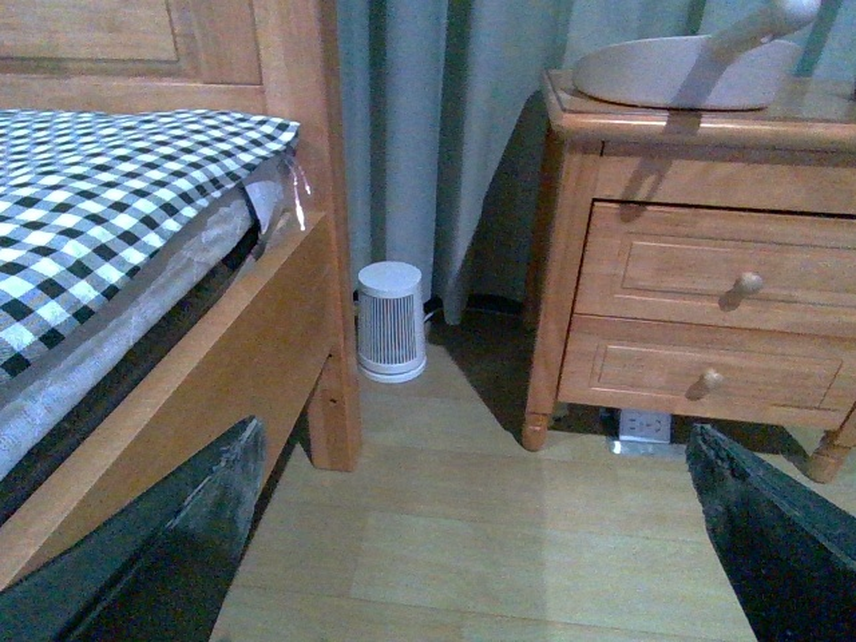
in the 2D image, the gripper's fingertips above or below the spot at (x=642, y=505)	Above
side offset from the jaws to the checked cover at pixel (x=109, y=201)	Left by 0.185 metres
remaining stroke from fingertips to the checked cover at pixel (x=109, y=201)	0.213 metres
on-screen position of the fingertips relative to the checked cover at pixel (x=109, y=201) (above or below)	Below
